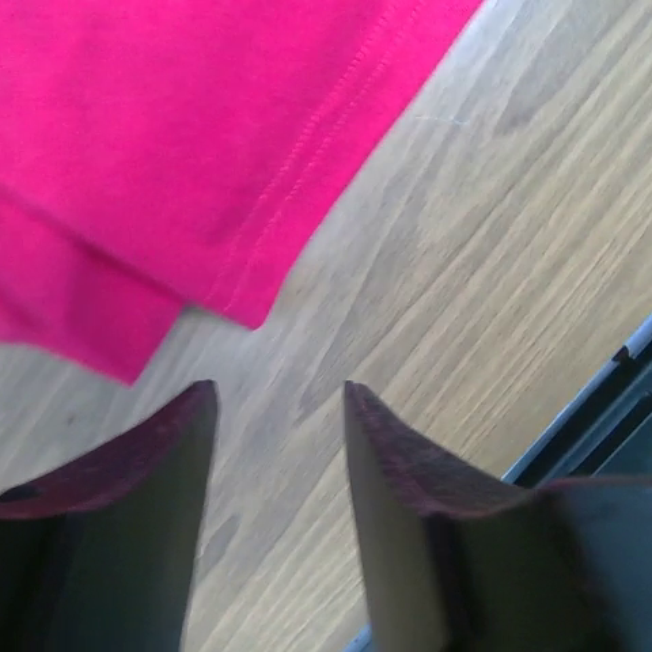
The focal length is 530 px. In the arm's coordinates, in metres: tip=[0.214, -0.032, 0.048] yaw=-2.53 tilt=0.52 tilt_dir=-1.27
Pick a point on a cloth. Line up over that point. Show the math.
Cloth: pixel (86, 169)
Where the gripper would land: (263, 337)
Gap right in the image ≈ -0.048 m
Gap up in the image ≈ 0.058 m
Image right, in the arm's axes = (cos(yaw), sin(yaw)) = (cos(-2.53), sin(-2.53)) = (-0.819, -0.574)
Image up, in the arm's axes = (-sin(yaw), cos(yaw)) = (0.574, -0.819)
Move = gap right * image right + gap up * image up = -0.048 * (-0.819, -0.574) + 0.058 * (0.574, -0.819) = (0.073, -0.020) m
Target = tip + move = (0.214, -0.032) + (0.073, -0.020) = (0.287, -0.052) m
Length of the move = sqrt(0.073^2 + (-0.020)^2) = 0.076 m
Lined up before moving (within 0.02 m)? 0.076 >= 0.02, so no
